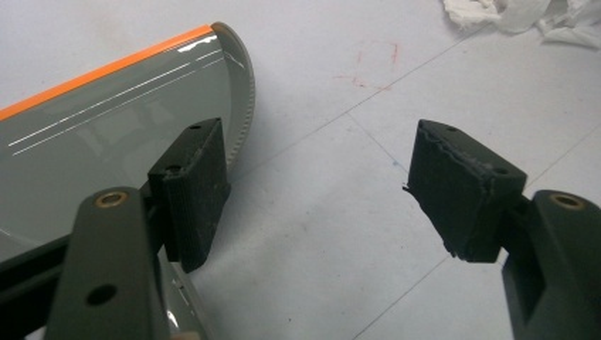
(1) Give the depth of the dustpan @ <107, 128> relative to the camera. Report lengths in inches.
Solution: 7.2 in, roughly.
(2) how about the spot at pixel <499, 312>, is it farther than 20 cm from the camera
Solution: nope
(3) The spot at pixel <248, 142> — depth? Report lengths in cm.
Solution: 17.6 cm, roughly.
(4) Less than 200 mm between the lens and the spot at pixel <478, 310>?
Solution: yep
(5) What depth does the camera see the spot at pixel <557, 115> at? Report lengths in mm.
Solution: About 175 mm from the camera.
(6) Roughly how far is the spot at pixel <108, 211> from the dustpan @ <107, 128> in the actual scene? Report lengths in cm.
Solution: Approximately 13.9 cm.
